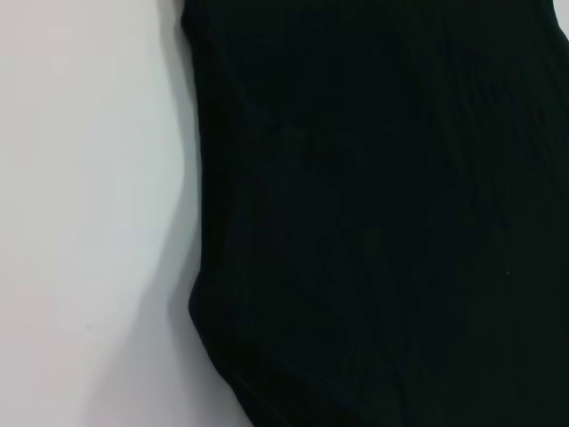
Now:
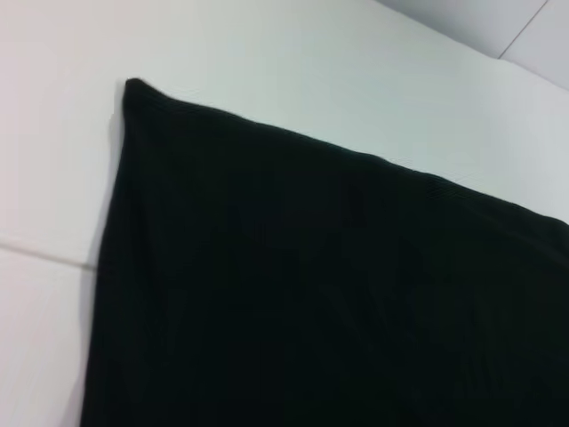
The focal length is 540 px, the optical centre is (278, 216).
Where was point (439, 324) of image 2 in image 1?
[439, 19]
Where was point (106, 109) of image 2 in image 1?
out of view
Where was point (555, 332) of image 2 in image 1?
[511, 51]
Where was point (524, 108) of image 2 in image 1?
out of view
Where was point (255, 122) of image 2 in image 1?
out of view
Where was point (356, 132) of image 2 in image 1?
out of view
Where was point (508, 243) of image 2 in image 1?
out of view
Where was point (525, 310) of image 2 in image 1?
[494, 30]
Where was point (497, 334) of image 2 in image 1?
[475, 39]
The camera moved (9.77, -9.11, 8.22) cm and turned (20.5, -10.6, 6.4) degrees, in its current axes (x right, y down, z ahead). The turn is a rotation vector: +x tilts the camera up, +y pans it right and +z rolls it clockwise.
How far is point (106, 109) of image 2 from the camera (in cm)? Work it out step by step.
Match in image 1: out of view, so can't triangulate
Depth by eye ≈ 36.9 cm
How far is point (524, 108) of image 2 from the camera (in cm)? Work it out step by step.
Match in image 1: out of view, so can't triangulate
Depth by eye ≈ 72.9 cm
